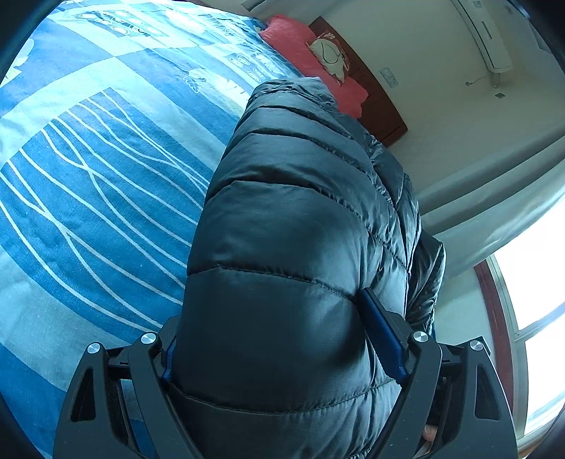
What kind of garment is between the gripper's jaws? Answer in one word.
Jacket

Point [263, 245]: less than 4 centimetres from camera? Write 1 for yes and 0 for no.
0

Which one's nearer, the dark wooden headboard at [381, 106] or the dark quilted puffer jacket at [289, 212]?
The dark quilted puffer jacket.

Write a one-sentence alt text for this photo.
A black gripper at a dark quilted puffer jacket above a bed with blue patterned bedding, in a room with a bright window.

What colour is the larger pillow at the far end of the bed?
Red

